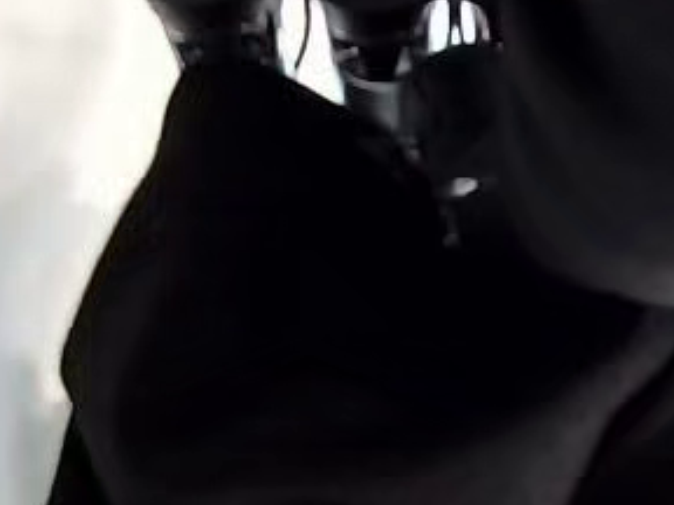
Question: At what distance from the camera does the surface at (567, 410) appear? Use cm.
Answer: From where the picture was taken, the surface at (567, 410) is about 7.7 cm away.

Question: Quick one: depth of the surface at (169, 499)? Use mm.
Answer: Seen from the camera, the surface at (169, 499) lies at a depth of 88 mm.

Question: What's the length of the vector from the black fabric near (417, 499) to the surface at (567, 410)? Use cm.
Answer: The surface at (567, 410) lies at a distance from the black fabric near (417, 499) of about 2.0 cm.

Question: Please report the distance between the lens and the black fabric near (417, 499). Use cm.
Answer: From the lens, the black fabric near (417, 499) is about 7.9 cm away.

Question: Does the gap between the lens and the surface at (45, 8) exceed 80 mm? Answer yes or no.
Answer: yes

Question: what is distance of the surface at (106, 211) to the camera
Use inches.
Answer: Measured from the camera, the surface at (106, 211) is 6.6 in away.

